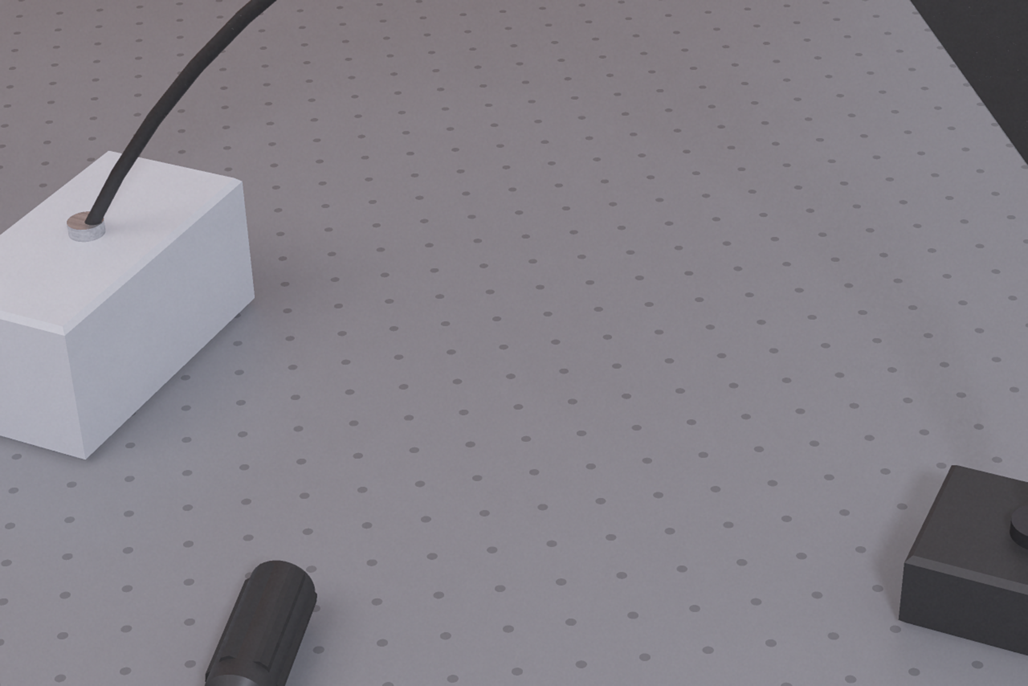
**Question:** Looking at this photo, what's the depth of the surface at (487, 484)?
(A) 5.2 inches
(B) 28.4 inches
(C) 16.1 inches
(D) 9.2 inches
**Answer:** (B) 28.4 inches

**Question:** Q: distance between the surface at (429, 324) and the surface at (169, 158)?
(A) 10.7 inches
(B) 7.1 inches
**Answer:** (B) 7.1 inches

**Question:** what is distance of the surface at (773, 540) to the camera
(A) 48.2 inches
(B) 27.3 inches
(C) 85.2 inches
(D) 150.5 inches
**Answer:** (B) 27.3 inches

**Question:** Depth estimate for the surface at (814, 0), please.
(A) 22.6 inches
(B) 41.1 inches
(C) 74.6 inches
**Answer:** (B) 41.1 inches

**Question:** Distance of the surface at (169, 158) from the lens?
(A) 36.3 inches
(B) 15.3 inches
(C) 23.6 inches
**Answer:** (A) 36.3 inches

**Question:** Say the depth of the surface at (124, 280).
(A) 28.9 inches
(B) 45.2 inches
(C) 110.3 inches
(D) 70.6 inches
**Answer:** (A) 28.9 inches

